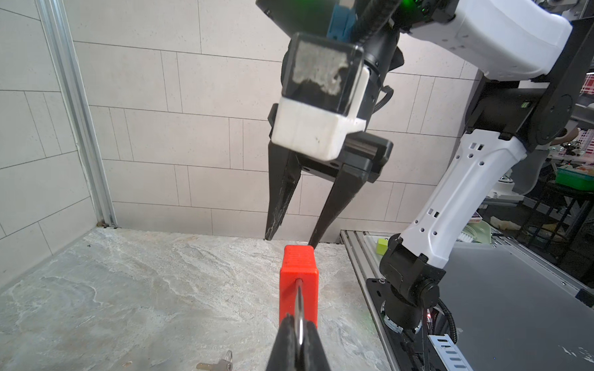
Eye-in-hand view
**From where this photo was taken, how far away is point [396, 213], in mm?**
711mm, roughly.

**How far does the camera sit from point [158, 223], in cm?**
Roughly 69.4cm from the viewpoint.

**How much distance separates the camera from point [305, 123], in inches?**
Around 3.7in.

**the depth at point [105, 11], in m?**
Point [105, 11] sits about 0.524m away.

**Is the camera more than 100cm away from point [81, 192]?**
Nope

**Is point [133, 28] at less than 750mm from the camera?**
Yep

